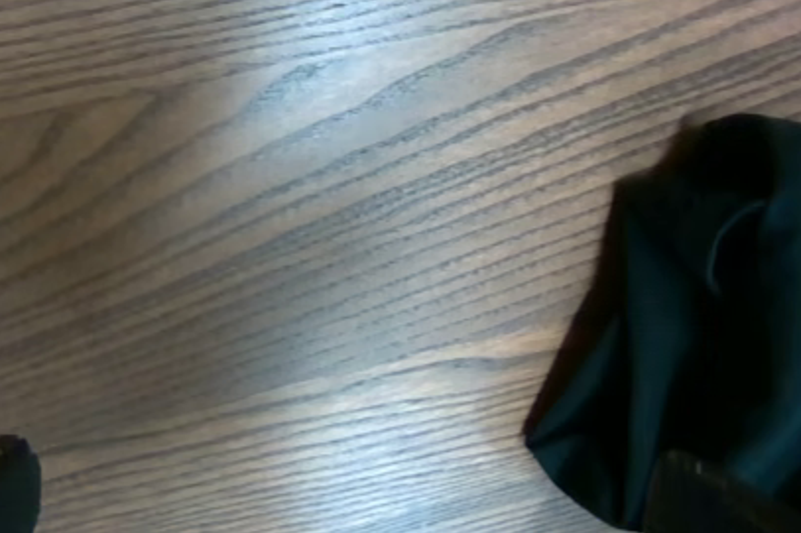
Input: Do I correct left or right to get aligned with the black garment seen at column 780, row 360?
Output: Right.
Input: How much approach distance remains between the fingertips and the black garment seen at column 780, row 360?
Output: 10.7 cm.
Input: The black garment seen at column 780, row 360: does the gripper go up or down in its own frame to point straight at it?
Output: Down.
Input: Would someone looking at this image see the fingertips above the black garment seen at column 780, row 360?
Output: No.
